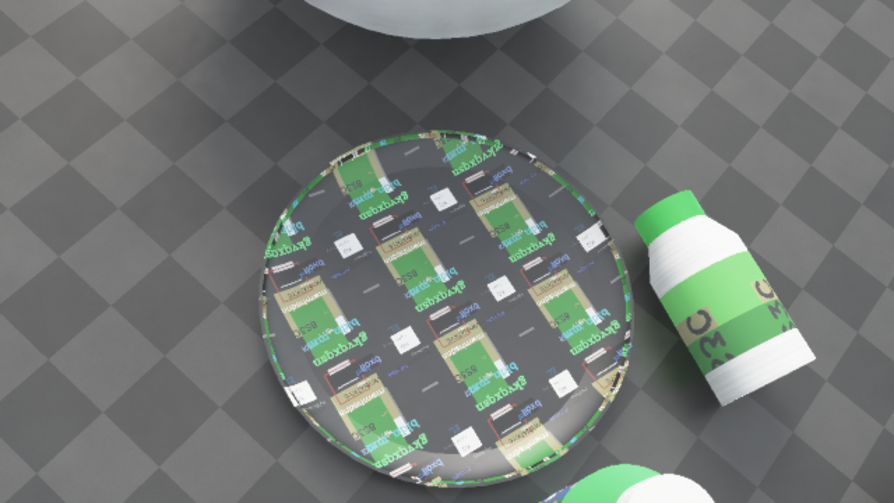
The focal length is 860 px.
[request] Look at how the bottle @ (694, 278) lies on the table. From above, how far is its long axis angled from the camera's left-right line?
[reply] about 64 degrees
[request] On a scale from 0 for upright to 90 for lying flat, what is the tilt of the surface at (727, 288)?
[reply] about 72 degrees
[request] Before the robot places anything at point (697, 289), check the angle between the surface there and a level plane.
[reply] about 46 degrees
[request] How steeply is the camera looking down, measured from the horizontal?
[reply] about 65 degrees
